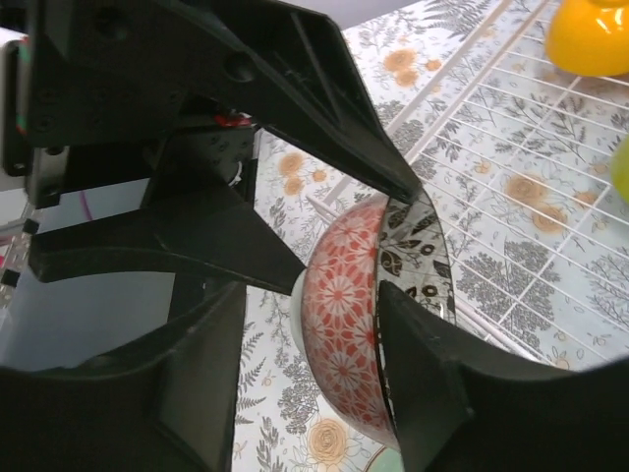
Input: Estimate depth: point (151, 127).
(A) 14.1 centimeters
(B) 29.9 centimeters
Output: (A)
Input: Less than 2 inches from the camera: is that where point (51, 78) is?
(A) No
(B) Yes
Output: (A)
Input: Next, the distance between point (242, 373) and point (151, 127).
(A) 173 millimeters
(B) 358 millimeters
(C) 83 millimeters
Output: (B)
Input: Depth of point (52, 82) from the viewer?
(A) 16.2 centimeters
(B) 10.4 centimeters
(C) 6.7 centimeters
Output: (B)
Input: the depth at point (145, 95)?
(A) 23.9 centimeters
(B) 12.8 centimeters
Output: (B)
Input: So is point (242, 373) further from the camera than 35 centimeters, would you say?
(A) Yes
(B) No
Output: (A)
